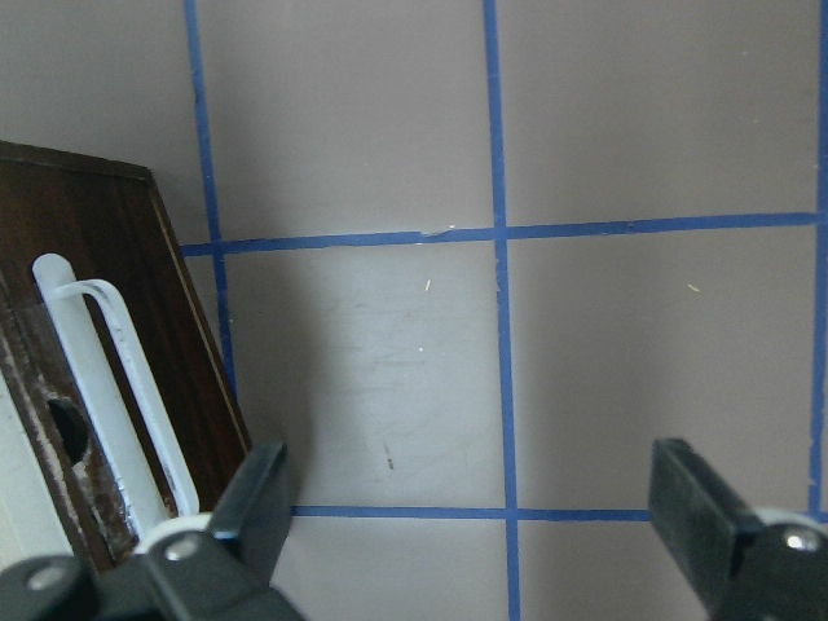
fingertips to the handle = Left 9 inches; up 0 inches; forward 8 inches.
